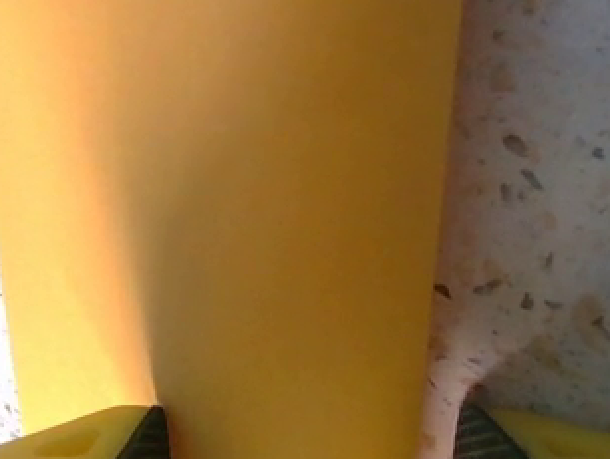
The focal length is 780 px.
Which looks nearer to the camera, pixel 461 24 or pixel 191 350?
pixel 461 24

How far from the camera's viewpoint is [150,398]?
105 millimetres

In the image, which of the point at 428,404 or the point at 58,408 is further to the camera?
the point at 58,408

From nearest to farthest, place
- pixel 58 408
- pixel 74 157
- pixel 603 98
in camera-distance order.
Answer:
pixel 603 98 < pixel 74 157 < pixel 58 408

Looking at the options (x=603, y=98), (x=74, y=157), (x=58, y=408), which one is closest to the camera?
(x=603, y=98)

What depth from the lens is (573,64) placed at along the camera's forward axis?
0.070 metres

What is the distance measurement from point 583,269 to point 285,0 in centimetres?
4.0

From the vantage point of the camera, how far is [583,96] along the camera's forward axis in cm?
7.1

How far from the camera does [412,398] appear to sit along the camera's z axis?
0.096 m

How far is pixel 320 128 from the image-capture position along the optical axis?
78mm

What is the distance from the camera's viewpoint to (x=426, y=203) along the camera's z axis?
8.3 cm

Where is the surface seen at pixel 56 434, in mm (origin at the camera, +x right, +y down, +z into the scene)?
(-26, 21, 83)

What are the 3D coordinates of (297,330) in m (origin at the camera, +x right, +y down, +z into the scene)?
(-0.001, 0.011, 0.090)

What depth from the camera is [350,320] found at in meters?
0.089

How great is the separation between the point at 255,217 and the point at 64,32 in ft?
0.100

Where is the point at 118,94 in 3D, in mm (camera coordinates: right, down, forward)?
(-21, -15, 85)

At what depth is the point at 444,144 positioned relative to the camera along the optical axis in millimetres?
79

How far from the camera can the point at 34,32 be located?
90 millimetres

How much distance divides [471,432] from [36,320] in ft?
0.230

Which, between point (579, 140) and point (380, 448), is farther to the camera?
point (380, 448)

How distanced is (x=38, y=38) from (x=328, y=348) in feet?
0.163
